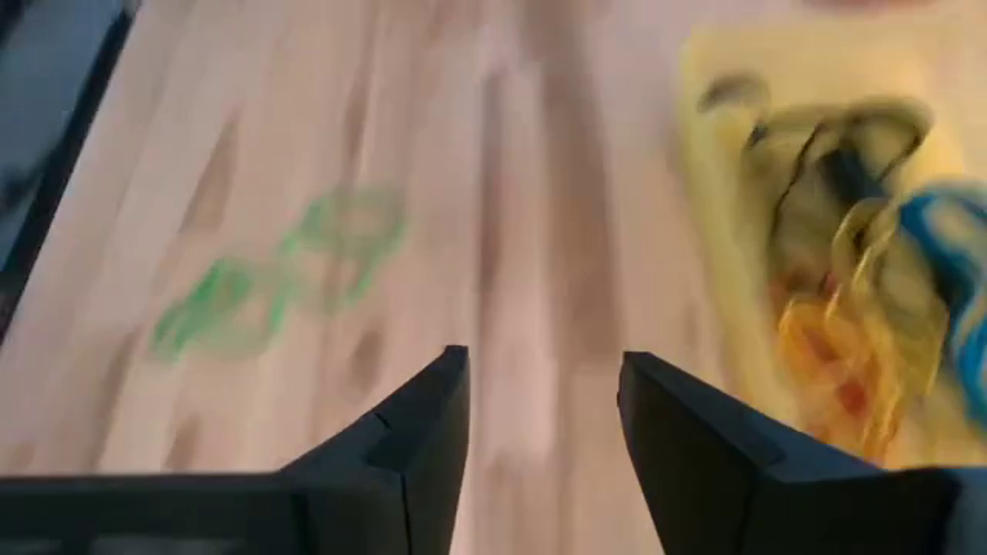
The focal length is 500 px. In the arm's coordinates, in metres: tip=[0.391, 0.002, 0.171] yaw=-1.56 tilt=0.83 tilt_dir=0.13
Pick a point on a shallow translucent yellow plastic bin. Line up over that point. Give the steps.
Shallow translucent yellow plastic bin: at (906, 54)
Where the gripper would land: (564, 462)
Gap right in the picture ≈ 0.247 m
Gap up in the picture ≈ 0.261 m
Picture right, in the arm's axes = (cos(yaw), sin(yaw)) = (cos(-1.56), sin(-1.56)) = (0.011, -1.000)
Picture up, in the arm's axes = (-sin(yaw), cos(yaw)) = (1.000, 0.011)
Move = gap right * picture right + gap up * picture up = 0.247 * (0.011, -1.000) + 0.261 * (1.000, 0.011) = (0.264, -0.244) m
New position = tip + move = (0.391, 0.002) + (0.264, -0.244) = (0.655, -0.242) m
Distance to move = sqrt(0.264^2 + (-0.244)^2) = 0.359 m
Lined up to begin with (within 0.02 m)? 0.359 >= 0.02, so no
